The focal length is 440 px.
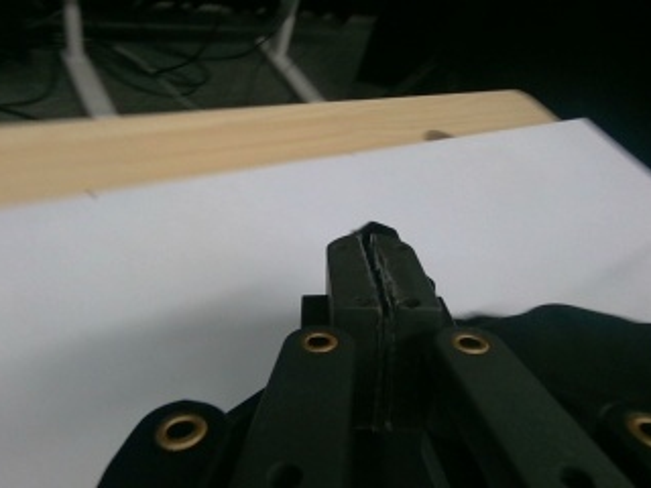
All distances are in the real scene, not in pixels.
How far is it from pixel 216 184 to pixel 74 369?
5.81 inches

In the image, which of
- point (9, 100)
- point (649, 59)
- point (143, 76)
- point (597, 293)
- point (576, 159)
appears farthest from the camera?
point (143, 76)

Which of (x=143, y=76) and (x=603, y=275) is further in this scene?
(x=143, y=76)

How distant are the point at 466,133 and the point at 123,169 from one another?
1.217 ft

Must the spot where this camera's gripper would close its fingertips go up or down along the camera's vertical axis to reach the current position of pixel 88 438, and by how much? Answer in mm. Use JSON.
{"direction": "down", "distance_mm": 75}

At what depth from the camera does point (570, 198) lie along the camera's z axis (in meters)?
0.434

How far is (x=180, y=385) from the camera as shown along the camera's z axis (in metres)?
0.211

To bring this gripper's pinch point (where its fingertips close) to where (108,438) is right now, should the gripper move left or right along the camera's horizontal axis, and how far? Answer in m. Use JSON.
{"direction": "left", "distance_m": 0.103}

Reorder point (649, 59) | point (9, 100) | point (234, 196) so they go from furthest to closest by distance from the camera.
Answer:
point (9, 100)
point (649, 59)
point (234, 196)

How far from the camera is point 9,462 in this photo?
0.172m

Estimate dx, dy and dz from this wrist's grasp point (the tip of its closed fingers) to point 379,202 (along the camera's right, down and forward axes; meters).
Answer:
(0.032, -0.040, 0.230)

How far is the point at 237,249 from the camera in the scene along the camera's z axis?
0.272 meters

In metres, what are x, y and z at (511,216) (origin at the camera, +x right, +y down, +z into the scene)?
(0.163, -0.024, 0.386)

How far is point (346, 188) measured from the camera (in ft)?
1.123

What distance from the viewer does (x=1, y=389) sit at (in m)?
0.187

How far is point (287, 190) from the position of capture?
32.0 cm

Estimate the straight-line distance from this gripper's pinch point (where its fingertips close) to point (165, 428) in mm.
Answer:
66

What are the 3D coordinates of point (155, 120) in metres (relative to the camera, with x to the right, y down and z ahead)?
(-0.139, -0.100, 0.360)

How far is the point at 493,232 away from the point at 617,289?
4.51 inches

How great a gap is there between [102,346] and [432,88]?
1540 millimetres

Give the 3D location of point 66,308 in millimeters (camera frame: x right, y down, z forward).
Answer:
(-128, 32, 218)

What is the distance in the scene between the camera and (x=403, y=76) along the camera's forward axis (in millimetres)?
1606

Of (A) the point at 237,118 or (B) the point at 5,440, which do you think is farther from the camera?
(A) the point at 237,118

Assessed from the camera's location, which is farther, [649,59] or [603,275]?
[649,59]

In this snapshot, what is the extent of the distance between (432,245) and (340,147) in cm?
14.1

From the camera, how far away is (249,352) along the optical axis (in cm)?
23.2

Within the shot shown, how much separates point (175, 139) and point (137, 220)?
0.113m
